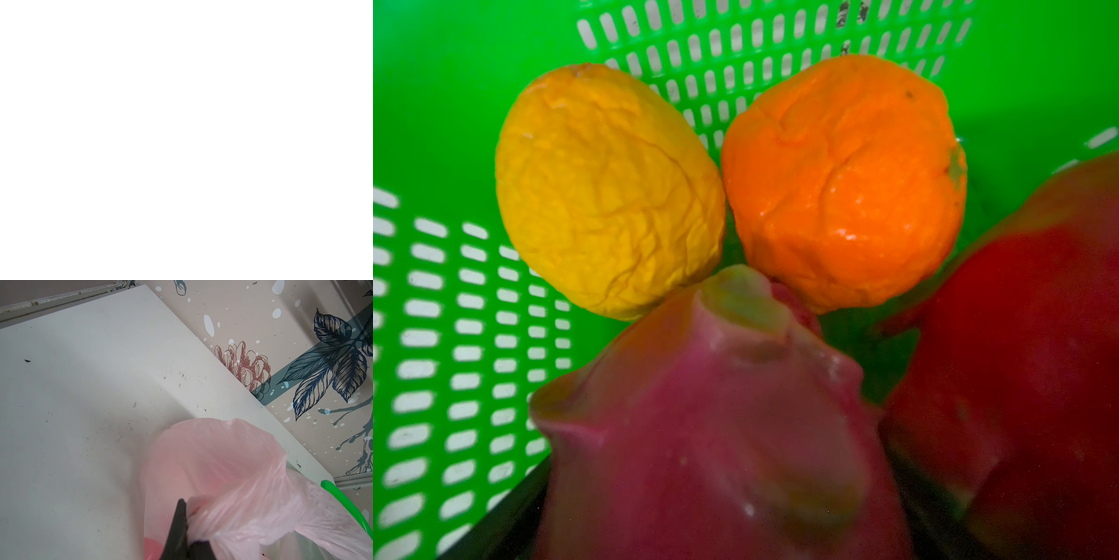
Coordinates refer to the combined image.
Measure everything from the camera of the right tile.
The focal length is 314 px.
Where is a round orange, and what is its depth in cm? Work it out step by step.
Pixel: (844, 178)
Edge pixels: (809, 69), (887, 299)
Apparent span = sqrt((887 - 809)**2 + (299 - 69)**2) = 243 px
Real span ~ 6.3 cm
Depth = focal length * real span / apparent span = 314 * 6.3 / 243 = 8.1 cm
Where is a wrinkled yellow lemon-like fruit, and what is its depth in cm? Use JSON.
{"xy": [607, 194], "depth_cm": 7.9}
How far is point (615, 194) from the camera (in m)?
0.080
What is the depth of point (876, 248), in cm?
7.7
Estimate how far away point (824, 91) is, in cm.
8.1
